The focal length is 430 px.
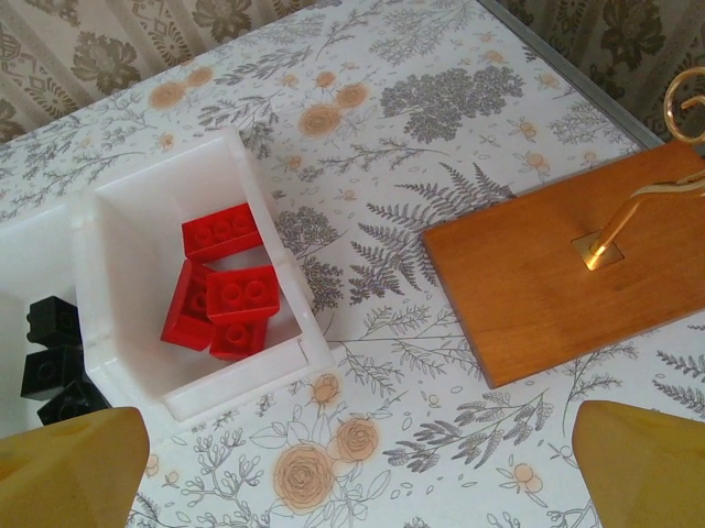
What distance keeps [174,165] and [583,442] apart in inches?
12.02

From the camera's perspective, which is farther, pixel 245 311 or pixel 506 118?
pixel 506 118

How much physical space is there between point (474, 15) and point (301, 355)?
39.4 cm

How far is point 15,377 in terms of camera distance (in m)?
0.32

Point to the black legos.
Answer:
(50,358)

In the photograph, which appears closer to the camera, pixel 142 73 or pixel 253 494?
pixel 253 494

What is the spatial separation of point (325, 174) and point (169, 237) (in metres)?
0.14

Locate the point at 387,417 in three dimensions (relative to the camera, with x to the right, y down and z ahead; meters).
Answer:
(0.021, 0.102, 0.283)

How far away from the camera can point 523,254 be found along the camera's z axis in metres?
0.30

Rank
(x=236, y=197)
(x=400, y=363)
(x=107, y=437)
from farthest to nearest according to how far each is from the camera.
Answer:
(x=236, y=197), (x=400, y=363), (x=107, y=437)

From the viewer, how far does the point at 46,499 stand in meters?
0.07

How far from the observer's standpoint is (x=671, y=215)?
0.30 m

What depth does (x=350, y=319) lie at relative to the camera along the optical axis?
317mm

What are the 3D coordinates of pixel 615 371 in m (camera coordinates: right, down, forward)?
(0.168, 0.070, 0.275)

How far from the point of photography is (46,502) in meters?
0.07

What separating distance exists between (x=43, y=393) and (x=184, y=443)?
10.8 centimetres

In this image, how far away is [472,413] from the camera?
0.28 meters

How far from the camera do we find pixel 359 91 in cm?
42.0
